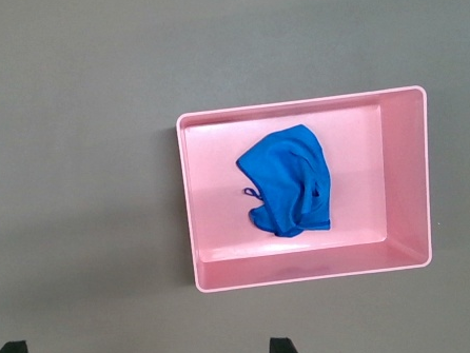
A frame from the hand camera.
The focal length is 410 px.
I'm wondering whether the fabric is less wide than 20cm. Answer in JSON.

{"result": true}

